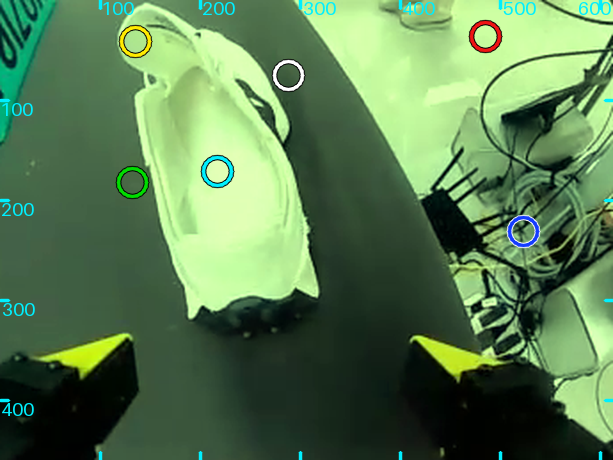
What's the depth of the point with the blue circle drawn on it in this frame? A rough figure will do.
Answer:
about 37 inches
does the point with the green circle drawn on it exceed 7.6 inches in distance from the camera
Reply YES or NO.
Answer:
YES
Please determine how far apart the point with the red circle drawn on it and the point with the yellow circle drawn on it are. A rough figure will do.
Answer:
about 79 inches
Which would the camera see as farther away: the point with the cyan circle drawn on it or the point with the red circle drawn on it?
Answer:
the point with the red circle drawn on it
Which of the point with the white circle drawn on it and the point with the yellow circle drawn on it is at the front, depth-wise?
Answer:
the point with the yellow circle drawn on it
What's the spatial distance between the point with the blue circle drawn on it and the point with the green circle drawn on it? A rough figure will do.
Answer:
about 39 inches
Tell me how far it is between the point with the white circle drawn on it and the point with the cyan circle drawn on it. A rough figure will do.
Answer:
about 7 inches
